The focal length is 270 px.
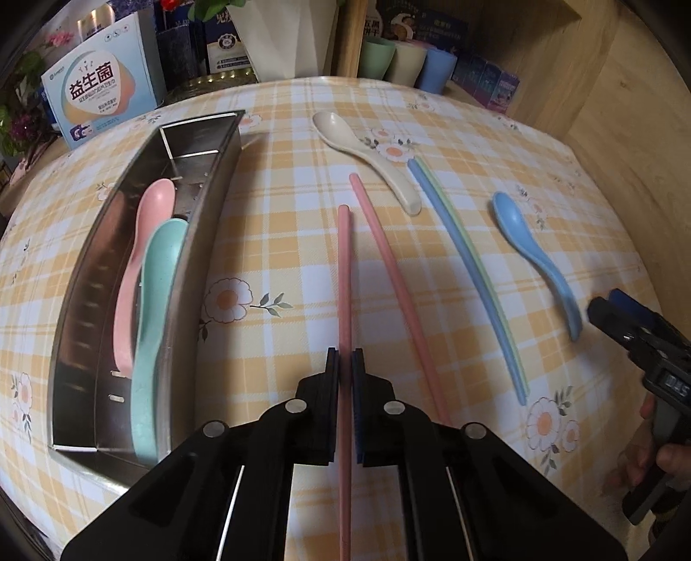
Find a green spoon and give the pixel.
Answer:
[154,323]

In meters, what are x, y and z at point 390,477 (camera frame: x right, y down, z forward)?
(0.024, 0.099, 0.111)

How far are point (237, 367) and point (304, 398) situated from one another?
64 millimetres

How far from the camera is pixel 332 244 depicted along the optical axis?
0.18 m

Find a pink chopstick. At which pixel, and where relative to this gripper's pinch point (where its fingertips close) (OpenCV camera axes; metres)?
[343, 276], offset (0.000, -0.041, 0.033)

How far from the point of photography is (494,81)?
0.39 meters

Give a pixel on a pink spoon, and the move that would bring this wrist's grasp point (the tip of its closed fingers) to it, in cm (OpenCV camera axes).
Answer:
(138, 260), offset (-13.3, -5.2, 0.4)

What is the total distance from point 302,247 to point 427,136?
224 millimetres

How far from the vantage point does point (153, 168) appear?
18.5 centimetres

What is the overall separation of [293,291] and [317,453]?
106mm

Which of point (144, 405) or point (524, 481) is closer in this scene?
point (524, 481)

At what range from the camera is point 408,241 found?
7.27 inches

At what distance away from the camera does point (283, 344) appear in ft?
0.46

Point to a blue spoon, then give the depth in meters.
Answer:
[531,250], 0.186 meters

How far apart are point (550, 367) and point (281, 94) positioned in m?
0.43

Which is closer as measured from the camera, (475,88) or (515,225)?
(515,225)

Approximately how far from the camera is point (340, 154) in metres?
0.23

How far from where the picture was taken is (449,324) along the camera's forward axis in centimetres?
15.7

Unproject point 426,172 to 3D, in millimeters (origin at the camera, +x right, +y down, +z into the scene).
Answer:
(75, -105, 221)

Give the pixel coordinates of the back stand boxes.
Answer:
[103, 99]

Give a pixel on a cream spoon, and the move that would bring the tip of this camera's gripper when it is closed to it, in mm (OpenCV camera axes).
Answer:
[366,155], offset (19, -144, 72)

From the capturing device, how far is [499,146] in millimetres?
298

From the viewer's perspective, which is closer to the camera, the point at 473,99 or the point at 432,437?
the point at 432,437
